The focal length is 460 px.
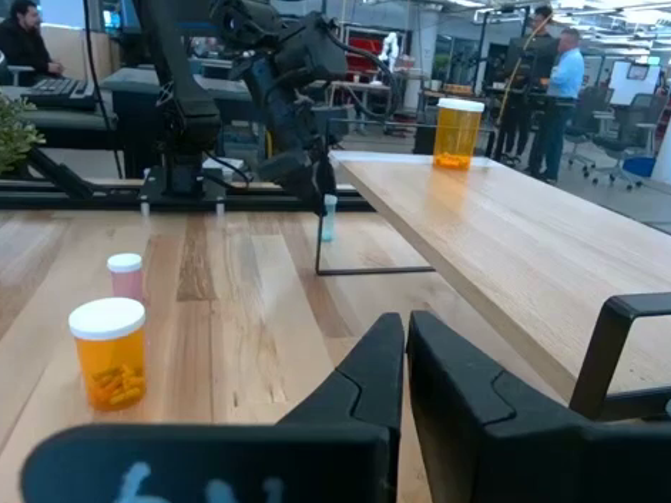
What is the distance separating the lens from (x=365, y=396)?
0.212ft

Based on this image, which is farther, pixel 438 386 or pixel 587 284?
pixel 587 284

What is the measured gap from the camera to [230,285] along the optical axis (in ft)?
1.67

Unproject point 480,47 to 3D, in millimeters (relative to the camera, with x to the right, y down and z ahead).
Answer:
(1265, -1768, 3936)

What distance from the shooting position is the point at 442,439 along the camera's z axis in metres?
0.07

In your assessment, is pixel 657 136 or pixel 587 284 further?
pixel 657 136

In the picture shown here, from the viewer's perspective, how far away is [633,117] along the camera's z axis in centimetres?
394.3

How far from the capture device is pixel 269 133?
1.818ft

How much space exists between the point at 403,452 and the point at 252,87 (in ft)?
1.46

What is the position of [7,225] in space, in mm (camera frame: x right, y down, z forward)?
(-424, -33, 617)

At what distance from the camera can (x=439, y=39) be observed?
4.01 m

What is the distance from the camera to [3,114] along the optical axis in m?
0.49

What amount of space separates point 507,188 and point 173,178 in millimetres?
503

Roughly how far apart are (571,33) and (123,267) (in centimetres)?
433.5

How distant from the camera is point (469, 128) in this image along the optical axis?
1.485 ft

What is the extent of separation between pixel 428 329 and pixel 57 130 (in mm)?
1174

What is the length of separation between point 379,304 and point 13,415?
324 millimetres

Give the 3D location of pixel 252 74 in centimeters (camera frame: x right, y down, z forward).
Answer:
(-9.8, -21.0, 55.6)

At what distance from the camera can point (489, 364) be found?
0.249ft

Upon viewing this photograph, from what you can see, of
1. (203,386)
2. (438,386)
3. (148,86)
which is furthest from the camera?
(148,86)

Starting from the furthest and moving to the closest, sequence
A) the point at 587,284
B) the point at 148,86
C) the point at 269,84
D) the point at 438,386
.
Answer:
the point at 148,86 → the point at 269,84 → the point at 587,284 → the point at 438,386

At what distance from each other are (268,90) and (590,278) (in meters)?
0.43

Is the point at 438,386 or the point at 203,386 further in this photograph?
the point at 203,386
